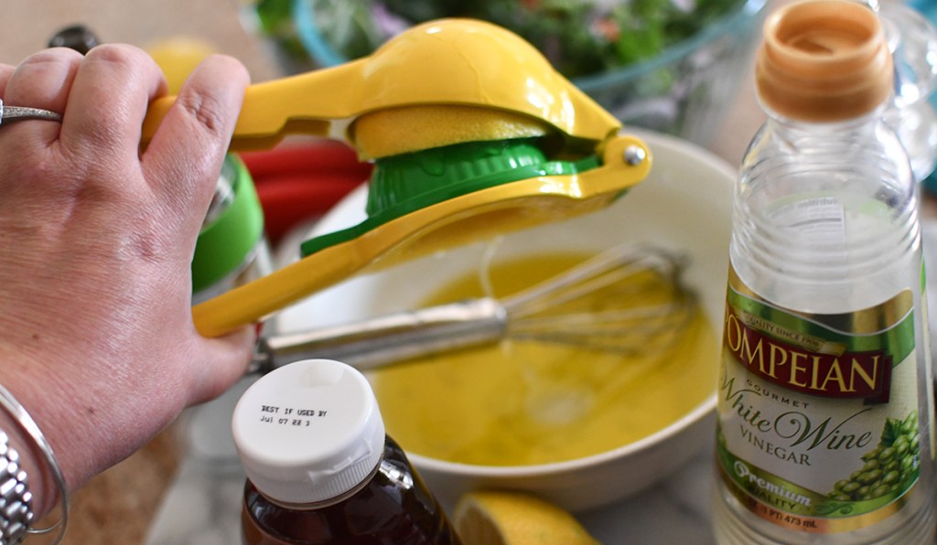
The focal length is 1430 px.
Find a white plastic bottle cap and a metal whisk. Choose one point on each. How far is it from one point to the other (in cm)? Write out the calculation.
White plastic bottle cap: pixel (308, 431), depth ≈ 39.7 cm
Metal whisk: pixel (518, 316), depth ≈ 60.3 cm
Offset in the image plane ≈ 7.0 cm
Depth offset = 60.3 - 39.7 = 20.6 cm
Total distance = √(offset in the image plane² + depth offset²) = √(7.0² + 20.6²) = 21.8 cm
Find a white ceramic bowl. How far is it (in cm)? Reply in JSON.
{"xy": [638, 219], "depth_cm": 63.2}
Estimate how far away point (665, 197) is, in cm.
61.6
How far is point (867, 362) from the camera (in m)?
0.401
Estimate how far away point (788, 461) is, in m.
0.424
